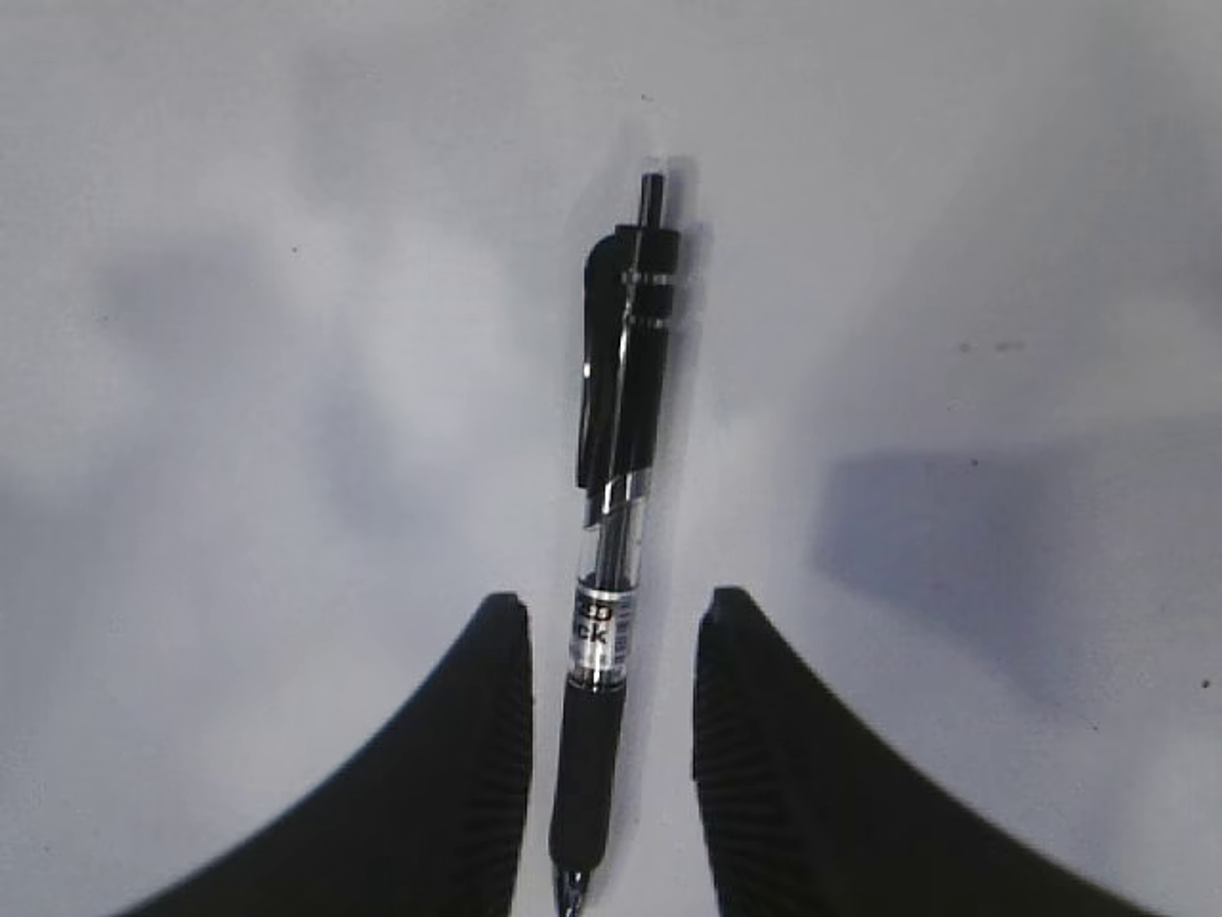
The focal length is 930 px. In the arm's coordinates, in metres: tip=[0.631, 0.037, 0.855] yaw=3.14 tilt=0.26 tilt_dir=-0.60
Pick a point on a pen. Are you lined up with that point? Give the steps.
Pen: pixel (631, 266)
Where the gripper would land: (661, 481)
Error right in the picture ≈ -0.006 m
Error up in the picture ≈ 0.040 m
Picture right, in the arm's axes = (cos(yaw), sin(yaw)) = (cos(3.14), sin(3.14)) = (-1.000, 0.002)
Picture up, in the arm's axes = (-sin(yaw), cos(yaw)) = (-0.002, -1.000)
Move = error right · picture right + error up · picture up = -0.006 · (-1.000, 0.002) + 0.040 · (-0.002, -1.000) = (0.006, -0.040) m
New position = tip + move = (0.631, 0.037) + (0.006, -0.040) = (0.637, -0.003) m
Distance to move = √(0.006² + (-0.040)²) = 0.040 m
Lined up (within 0.02 m)? 0.040 ≥ 0.02, so no
